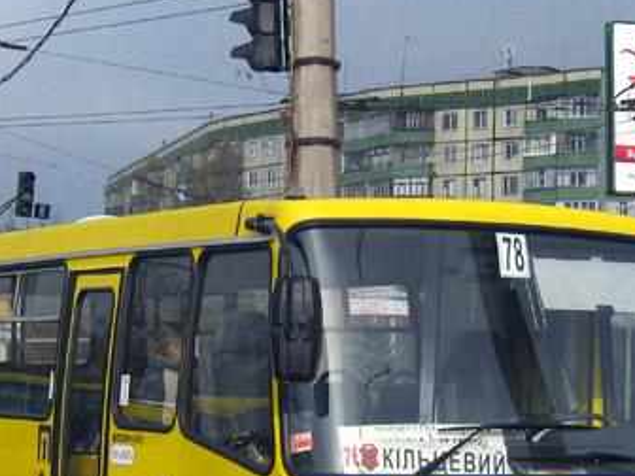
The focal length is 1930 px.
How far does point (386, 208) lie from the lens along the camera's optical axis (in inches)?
355

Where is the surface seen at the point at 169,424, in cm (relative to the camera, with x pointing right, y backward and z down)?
(-75, -975, 95)

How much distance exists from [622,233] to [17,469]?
416cm

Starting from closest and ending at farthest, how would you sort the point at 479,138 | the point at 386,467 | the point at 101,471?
1. the point at 386,467
2. the point at 101,471
3. the point at 479,138

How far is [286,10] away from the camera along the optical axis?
14.7m

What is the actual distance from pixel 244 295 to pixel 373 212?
2.68 ft

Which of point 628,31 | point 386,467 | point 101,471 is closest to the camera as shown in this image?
point 386,467

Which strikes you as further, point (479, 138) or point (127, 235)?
point (479, 138)

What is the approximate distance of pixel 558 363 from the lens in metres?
9.00

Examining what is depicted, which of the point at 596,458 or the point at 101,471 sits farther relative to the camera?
the point at 101,471

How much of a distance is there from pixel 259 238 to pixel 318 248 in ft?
1.50

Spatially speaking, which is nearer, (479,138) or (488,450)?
(488,450)

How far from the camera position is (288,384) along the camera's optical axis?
8.62 metres

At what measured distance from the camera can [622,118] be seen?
40.6 meters

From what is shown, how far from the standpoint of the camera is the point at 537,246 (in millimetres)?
9246

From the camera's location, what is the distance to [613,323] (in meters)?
9.27

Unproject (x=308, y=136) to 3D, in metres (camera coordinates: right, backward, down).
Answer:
(-0.06, -13.71, -0.71)

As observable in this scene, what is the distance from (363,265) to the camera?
8.86 m

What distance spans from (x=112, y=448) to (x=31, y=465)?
1230mm

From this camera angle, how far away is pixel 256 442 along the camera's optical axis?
348 inches

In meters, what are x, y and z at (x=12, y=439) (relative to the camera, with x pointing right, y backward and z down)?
(-1.87, -11.75, 1.23)

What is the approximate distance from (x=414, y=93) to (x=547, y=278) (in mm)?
56543

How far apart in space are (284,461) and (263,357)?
624 millimetres
